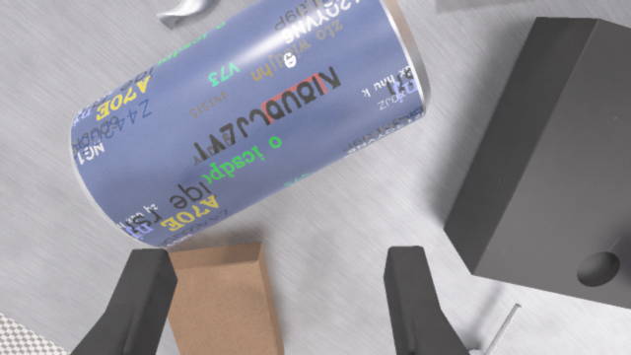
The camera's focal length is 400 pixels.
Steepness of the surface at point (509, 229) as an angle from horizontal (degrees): 0
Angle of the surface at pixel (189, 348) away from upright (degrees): 90
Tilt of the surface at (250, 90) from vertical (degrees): 71
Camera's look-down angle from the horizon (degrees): 67
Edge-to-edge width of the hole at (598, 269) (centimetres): 2
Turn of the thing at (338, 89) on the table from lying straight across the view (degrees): 29
